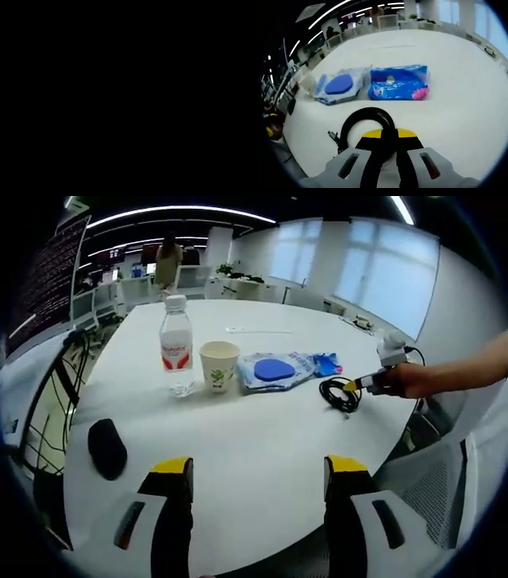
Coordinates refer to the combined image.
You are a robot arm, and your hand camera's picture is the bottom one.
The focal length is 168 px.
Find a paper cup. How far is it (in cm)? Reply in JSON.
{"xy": [219, 364], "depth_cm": 27.3}
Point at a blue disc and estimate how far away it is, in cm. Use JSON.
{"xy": [273, 370], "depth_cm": 39.7}
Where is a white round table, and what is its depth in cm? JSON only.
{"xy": [262, 435], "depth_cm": 26.1}
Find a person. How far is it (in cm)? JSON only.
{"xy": [166, 263], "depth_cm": 170.0}
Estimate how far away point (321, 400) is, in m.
0.359
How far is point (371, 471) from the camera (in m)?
0.225
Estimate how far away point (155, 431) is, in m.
0.221
